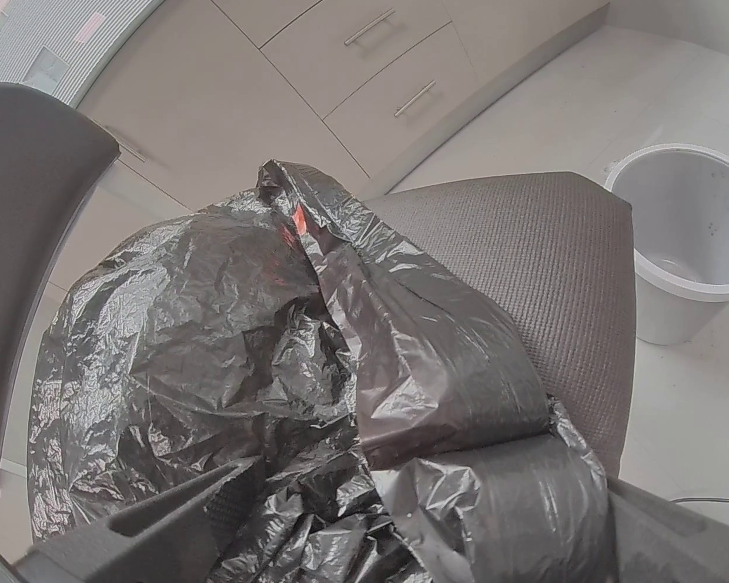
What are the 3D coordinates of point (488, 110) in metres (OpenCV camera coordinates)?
(0.402, -0.623, 0.903)

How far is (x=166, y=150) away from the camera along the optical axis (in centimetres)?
59.5

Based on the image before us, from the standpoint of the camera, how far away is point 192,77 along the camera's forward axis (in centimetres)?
53.2

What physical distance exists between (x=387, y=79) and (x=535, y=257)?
783 millimetres

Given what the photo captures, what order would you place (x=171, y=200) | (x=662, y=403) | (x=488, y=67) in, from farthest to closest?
(x=488, y=67) > (x=171, y=200) > (x=662, y=403)

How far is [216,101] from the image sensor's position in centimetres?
58.3

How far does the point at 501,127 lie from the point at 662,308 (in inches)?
30.05

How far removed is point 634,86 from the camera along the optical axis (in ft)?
1.98

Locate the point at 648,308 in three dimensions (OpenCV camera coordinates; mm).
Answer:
(370, 14, 300)

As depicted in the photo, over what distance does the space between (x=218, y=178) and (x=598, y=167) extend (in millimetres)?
899

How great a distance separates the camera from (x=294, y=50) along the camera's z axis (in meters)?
0.58

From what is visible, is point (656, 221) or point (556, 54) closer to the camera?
point (656, 221)

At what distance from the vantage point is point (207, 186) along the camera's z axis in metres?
0.68

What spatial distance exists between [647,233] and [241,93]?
2.751 feet

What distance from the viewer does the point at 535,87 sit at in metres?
0.83

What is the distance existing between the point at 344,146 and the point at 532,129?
536 mm

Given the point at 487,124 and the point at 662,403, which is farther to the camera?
the point at 487,124

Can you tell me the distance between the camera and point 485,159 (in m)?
0.80

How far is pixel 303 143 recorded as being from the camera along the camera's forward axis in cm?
72.4

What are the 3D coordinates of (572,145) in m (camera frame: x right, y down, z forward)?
(0.524, -0.393, 0.646)

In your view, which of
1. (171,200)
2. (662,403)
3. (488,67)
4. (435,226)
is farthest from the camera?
(488,67)

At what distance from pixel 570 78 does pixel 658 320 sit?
92.3cm

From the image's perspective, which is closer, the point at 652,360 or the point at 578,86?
the point at 652,360
